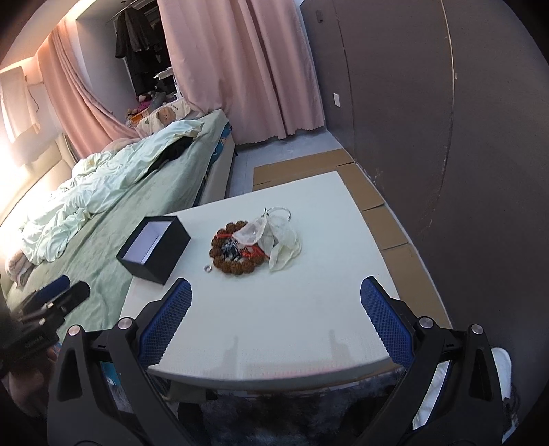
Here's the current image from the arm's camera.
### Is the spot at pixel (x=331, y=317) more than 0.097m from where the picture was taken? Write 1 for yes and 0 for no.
1

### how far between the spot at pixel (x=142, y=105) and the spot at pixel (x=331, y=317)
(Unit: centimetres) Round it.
About 294cm.

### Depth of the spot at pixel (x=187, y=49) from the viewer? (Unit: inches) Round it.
Maybe 44in.

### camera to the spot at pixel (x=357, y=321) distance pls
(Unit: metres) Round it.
I'd estimate 0.21m.

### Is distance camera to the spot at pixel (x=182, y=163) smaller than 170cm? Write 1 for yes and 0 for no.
1

